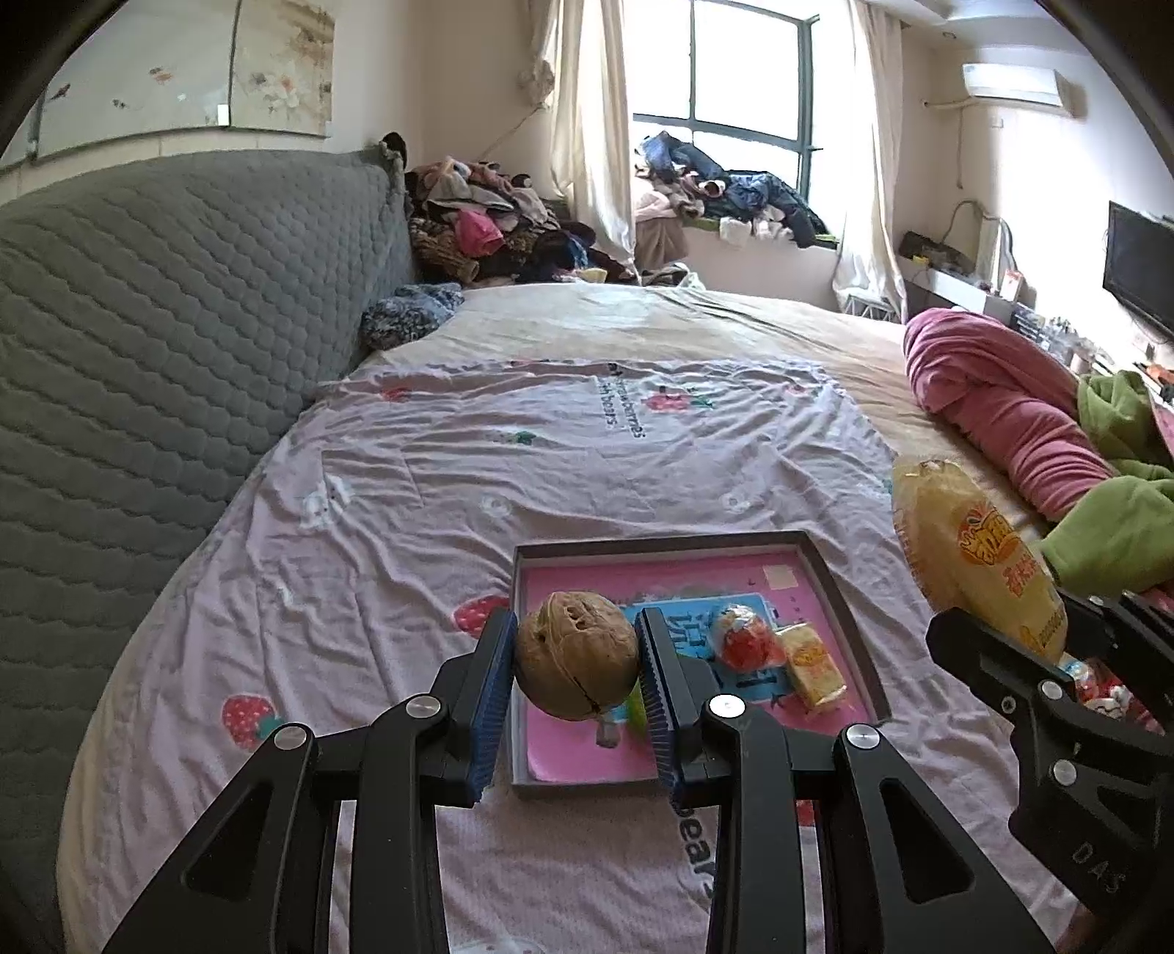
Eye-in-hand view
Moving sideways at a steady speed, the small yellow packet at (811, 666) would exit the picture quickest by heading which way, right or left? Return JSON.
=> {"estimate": "right"}
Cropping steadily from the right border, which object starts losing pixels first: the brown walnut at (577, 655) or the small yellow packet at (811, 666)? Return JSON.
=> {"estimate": "the small yellow packet"}
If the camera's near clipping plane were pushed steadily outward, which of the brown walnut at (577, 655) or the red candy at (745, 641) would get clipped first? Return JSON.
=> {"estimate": "the brown walnut"}
